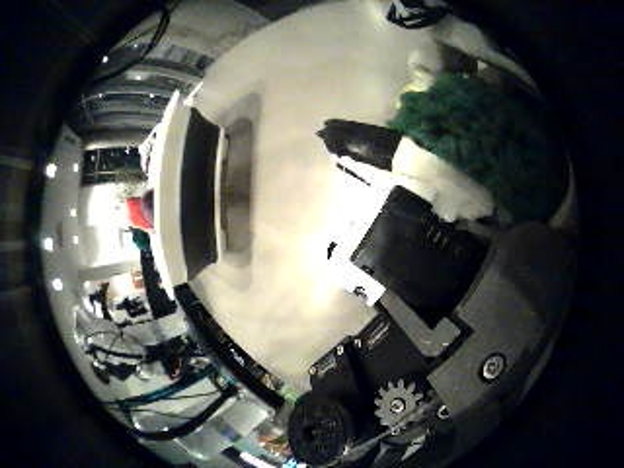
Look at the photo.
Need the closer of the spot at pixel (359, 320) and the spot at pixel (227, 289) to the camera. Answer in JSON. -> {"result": "spot at pixel (359, 320)"}
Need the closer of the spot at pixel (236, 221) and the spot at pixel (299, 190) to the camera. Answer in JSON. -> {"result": "spot at pixel (299, 190)"}
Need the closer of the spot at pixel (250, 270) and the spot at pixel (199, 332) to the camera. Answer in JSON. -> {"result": "spot at pixel (250, 270)"}
